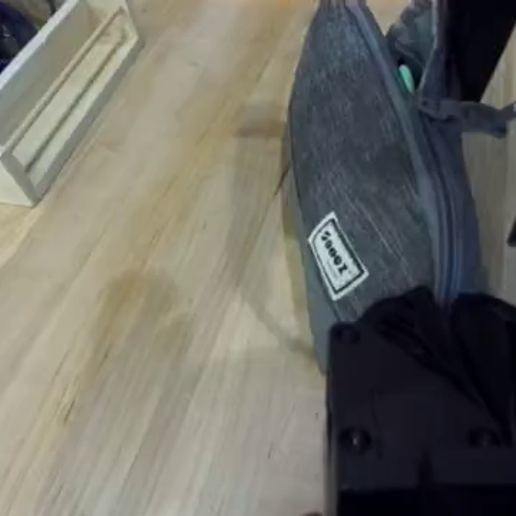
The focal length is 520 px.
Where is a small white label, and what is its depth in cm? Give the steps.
Pixel: (343, 270)
Edges: (319, 265), (350, 247)
Size in the image = sqrt((350 - 319)**2 + (265 - 247)**2) = 36 px
Real size ~ 1.7 cm
Distance from the camera = focal length * real size / size in the image = 520 * 1.7 / 36 = 24.6 cm
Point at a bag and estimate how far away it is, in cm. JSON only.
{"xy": [381, 201], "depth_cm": 21.3}
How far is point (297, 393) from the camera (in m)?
0.246
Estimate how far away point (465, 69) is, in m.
0.251
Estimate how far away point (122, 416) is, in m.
0.243
